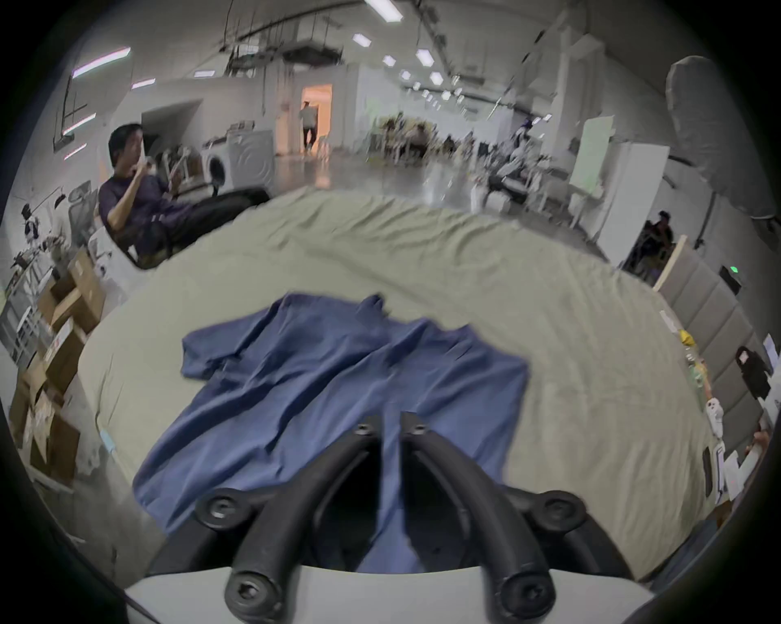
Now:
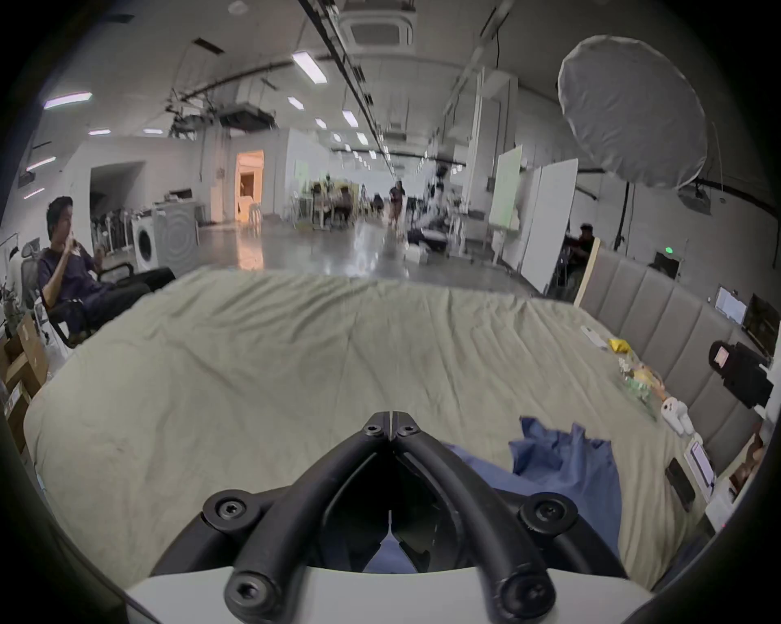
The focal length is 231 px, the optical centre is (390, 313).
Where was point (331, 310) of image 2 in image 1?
[489, 240]
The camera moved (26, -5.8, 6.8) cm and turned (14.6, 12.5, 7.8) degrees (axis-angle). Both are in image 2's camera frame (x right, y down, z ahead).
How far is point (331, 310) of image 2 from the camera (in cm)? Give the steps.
Same point in image 1: (489, 240)
Lens distortion: too large to triangulate
Estimated depth ≈ 56.8 cm
